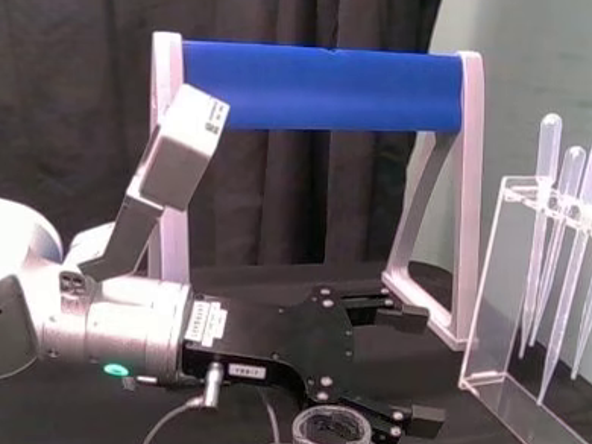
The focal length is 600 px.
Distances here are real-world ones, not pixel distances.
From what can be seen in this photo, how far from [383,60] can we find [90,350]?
353 millimetres

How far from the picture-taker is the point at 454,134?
57.5 centimetres

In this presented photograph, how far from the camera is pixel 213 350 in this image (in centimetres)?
32.8

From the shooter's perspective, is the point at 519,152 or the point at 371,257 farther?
the point at 519,152

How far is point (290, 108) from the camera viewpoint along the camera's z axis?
0.508 meters

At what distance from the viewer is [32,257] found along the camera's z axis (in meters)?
0.322

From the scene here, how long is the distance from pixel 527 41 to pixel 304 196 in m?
0.467

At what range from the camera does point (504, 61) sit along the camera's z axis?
110.7 centimetres

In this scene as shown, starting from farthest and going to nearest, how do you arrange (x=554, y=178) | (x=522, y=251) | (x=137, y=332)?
(x=522, y=251)
(x=554, y=178)
(x=137, y=332)

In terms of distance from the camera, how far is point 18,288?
1.030 ft

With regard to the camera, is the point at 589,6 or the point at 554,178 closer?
the point at 554,178

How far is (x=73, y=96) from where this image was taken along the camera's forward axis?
3.573 ft

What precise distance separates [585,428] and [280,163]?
655mm

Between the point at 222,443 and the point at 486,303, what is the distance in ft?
0.813

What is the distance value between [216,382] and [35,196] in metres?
0.941

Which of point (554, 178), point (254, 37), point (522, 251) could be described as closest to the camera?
point (554, 178)

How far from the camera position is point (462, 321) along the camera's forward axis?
0.583m

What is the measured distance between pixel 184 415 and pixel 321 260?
2.045 feet

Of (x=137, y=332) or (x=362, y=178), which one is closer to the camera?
(x=137, y=332)

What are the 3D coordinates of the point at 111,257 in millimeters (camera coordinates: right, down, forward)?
(-93, 18, 298)

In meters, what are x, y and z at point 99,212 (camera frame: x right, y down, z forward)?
(-0.382, -0.019, 1.155)

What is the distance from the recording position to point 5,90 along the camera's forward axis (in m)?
1.074

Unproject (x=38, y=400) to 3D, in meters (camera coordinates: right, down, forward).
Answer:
(-0.205, 0.142, 0.465)
